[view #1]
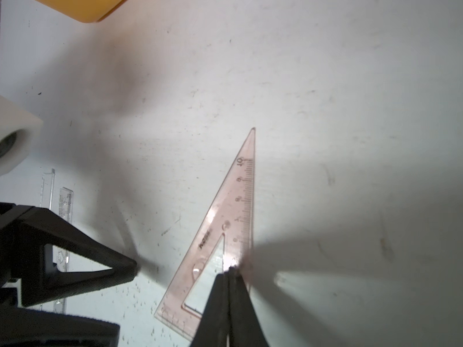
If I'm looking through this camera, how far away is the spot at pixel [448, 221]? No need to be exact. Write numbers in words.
Sixty-eight millimetres.
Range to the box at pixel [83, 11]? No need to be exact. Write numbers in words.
One hundred sixty-eight millimetres.
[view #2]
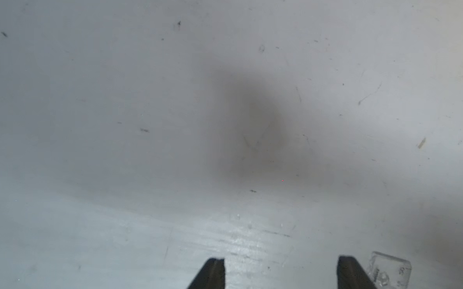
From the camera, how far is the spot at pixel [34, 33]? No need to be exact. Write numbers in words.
One hundred thirty-seven millimetres.
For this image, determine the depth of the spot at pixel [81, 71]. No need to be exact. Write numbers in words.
One hundred forty millimetres.
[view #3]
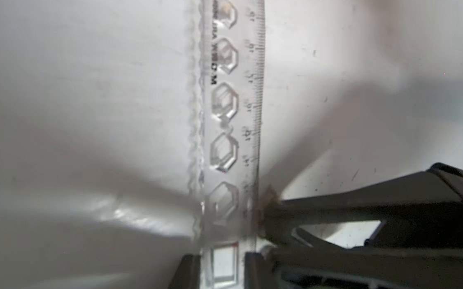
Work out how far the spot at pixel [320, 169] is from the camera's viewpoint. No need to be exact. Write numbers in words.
One hundred forty-seven millimetres.
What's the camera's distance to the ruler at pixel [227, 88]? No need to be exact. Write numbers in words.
Ninety-three millimetres.
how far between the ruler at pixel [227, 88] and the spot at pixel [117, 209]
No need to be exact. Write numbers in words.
Forty-eight millimetres.
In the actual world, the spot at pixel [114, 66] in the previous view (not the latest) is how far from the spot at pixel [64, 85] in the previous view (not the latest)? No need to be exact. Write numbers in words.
Twenty-four millimetres.
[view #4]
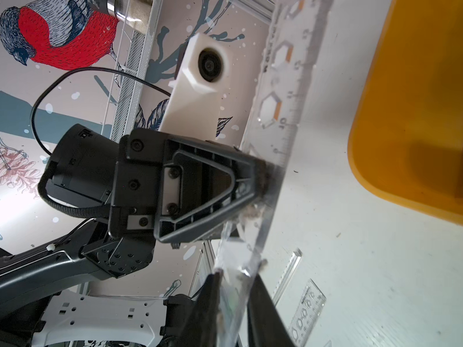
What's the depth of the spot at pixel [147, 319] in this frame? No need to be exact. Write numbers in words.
Three hundred sixty millimetres.
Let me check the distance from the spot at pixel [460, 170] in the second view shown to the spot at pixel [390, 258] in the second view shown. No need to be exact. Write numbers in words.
Seventy-three millimetres.
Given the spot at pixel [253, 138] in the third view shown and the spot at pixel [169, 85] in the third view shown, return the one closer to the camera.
The spot at pixel [169, 85] in the third view shown.
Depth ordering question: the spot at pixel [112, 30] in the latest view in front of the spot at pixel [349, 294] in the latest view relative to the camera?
Nope.
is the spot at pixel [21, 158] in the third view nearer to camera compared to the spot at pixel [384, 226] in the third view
Yep.
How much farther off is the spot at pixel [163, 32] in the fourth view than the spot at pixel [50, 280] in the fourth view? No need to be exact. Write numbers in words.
Two hundred seventy-five millimetres.
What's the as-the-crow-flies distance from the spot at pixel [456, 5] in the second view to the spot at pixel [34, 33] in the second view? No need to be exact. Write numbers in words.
Two hundred thirty-four millimetres.
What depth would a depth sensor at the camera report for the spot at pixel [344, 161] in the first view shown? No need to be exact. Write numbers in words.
Eighty-two millimetres.
